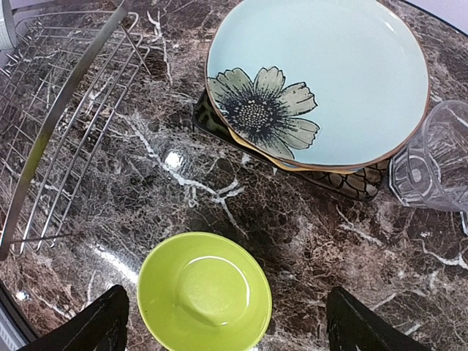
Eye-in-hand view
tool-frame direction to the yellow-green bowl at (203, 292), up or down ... Down
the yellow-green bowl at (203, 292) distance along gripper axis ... 0.086 m
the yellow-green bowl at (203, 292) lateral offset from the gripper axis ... Left: 0.023 m
